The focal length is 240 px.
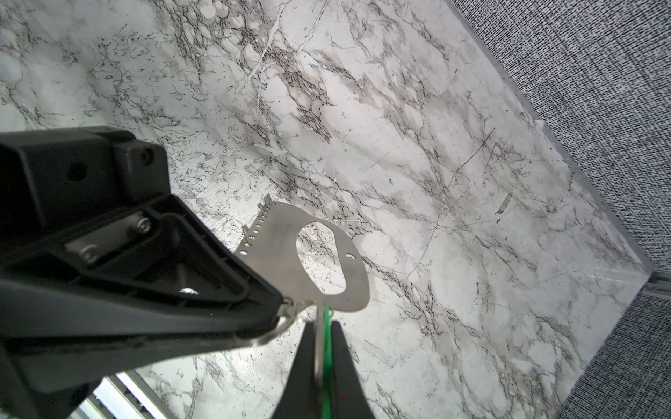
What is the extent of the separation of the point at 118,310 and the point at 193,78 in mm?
355

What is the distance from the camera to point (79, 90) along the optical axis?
12.37 inches

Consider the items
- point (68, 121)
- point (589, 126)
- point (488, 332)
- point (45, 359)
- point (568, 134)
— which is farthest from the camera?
point (568, 134)

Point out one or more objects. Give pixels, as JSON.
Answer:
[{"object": "keyring", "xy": [327, 290]}]

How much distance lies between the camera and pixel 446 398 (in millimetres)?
358

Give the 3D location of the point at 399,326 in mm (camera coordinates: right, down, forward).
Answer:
(112, 179, 355)

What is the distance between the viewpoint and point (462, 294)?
0.37 m

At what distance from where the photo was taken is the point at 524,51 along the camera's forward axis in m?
0.40

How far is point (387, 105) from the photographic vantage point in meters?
0.38

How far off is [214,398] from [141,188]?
1.084 ft

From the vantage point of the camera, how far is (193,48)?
0.34m

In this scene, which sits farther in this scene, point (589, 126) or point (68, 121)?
point (589, 126)

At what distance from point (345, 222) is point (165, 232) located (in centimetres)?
27.0

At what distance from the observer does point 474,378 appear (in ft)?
1.20

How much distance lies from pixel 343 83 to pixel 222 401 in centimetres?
45.9

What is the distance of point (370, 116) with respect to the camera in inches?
14.71

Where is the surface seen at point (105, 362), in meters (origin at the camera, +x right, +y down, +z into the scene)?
(-0.070, 0.049, 0.075)

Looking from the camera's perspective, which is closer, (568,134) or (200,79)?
(200,79)
